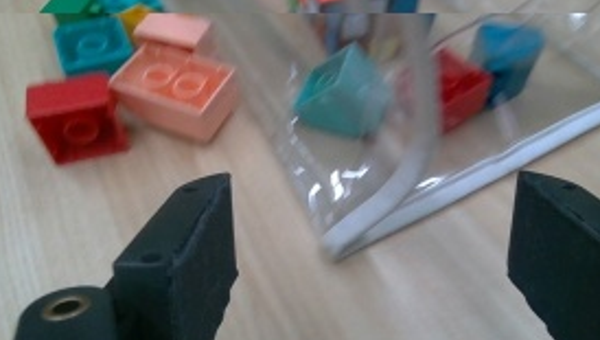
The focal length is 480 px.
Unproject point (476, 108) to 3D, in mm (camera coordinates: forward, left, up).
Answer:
(233, -88, 31)

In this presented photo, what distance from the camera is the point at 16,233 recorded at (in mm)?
197

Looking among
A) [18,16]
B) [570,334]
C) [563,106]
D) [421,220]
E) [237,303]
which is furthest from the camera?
[18,16]

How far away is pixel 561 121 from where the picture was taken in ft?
0.759

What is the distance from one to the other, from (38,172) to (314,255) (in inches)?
5.00

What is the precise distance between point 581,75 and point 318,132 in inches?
6.32

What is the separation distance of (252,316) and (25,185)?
0.382 feet

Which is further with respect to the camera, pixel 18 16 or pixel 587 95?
pixel 18 16

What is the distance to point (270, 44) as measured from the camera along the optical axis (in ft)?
0.899

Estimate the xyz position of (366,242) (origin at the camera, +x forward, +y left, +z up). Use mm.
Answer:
(194, -28, -30)

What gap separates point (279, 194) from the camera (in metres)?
0.210

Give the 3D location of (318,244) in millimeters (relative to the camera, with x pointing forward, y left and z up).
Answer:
(195, -8, -31)

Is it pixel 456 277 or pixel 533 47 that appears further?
pixel 533 47

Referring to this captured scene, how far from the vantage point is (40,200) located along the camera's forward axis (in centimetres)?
20.7

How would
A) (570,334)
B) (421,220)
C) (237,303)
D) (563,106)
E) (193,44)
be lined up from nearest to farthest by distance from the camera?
(570,334) → (237,303) → (421,220) → (193,44) → (563,106)

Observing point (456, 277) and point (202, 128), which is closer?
point (456, 277)

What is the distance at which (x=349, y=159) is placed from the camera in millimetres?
223

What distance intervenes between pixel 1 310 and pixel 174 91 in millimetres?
108

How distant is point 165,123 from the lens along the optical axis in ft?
0.727

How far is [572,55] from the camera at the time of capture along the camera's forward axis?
0.275m

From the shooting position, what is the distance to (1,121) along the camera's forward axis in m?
0.234

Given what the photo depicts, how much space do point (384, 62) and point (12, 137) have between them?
189mm

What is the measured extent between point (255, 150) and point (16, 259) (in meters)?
0.105
